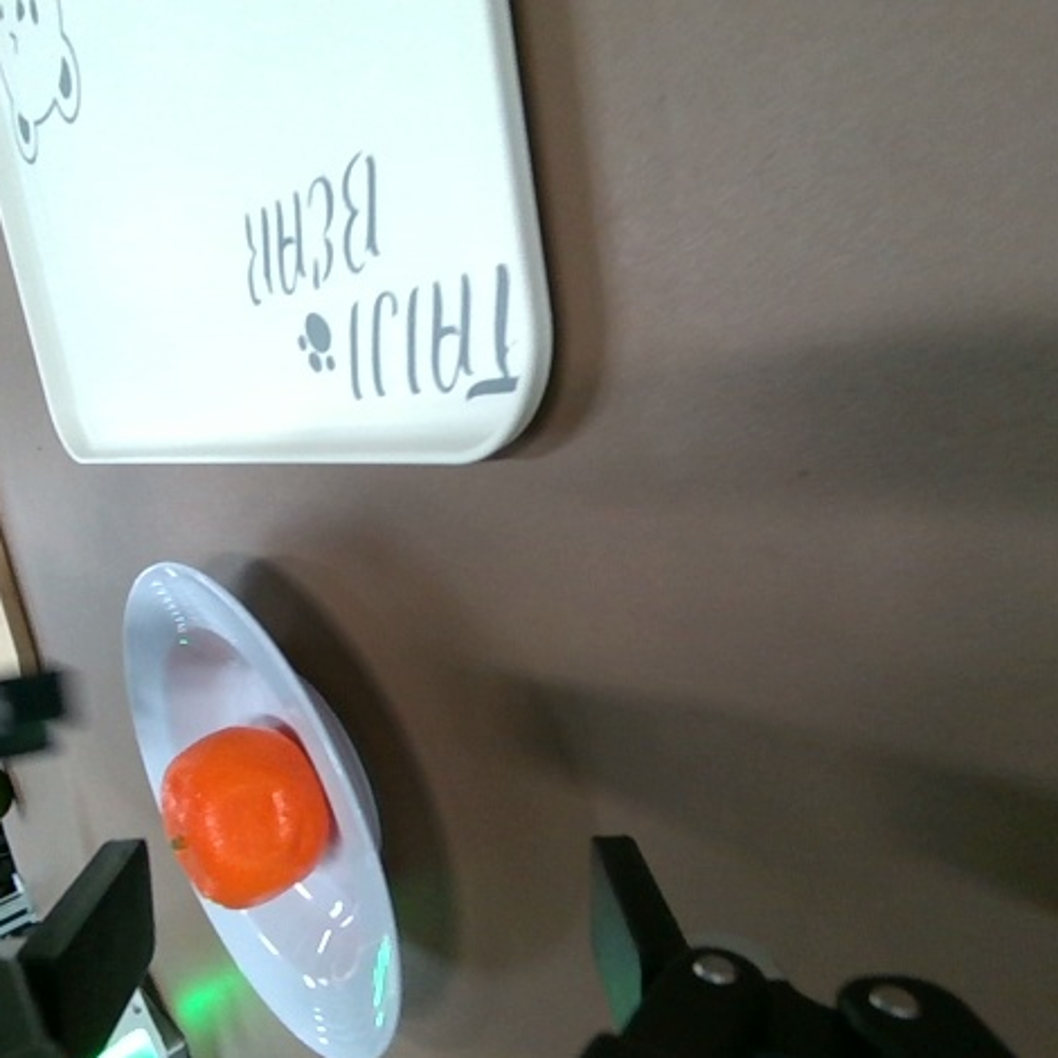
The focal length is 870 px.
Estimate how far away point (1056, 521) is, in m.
0.138
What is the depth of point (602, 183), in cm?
18.8
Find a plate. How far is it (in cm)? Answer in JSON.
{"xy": [210, 653], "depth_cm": 39.0}
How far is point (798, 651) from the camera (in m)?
0.181
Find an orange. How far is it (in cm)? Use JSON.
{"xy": [244, 813], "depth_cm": 34.0}
